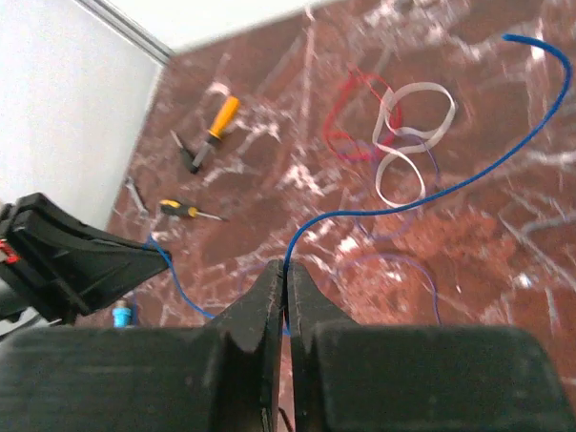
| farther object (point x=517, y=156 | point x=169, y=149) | point x=169, y=149 |
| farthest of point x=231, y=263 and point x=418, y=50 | point x=231, y=263 |
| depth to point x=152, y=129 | 79.0cm |
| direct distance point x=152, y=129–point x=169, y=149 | 10.7cm |
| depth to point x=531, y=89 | 35.1cm |
